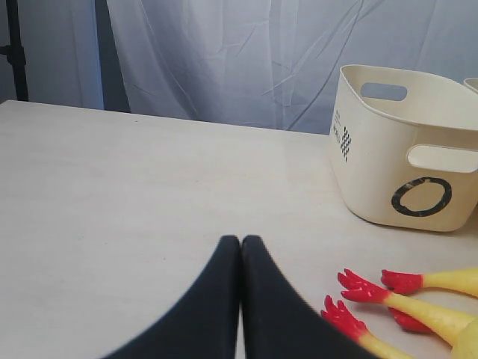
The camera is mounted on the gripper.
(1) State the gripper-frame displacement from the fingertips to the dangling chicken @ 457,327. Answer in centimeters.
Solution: From the current fingertip position, the dangling chicken @ 457,327 is reached by moving 17.0 centimeters right, 15.1 centimeters down and 12.6 centimeters forward.
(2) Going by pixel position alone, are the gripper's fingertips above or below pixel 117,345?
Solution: The gripper's fingertips appear above pixel 117,345 in the image.
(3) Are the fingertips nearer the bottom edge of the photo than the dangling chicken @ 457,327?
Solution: No.
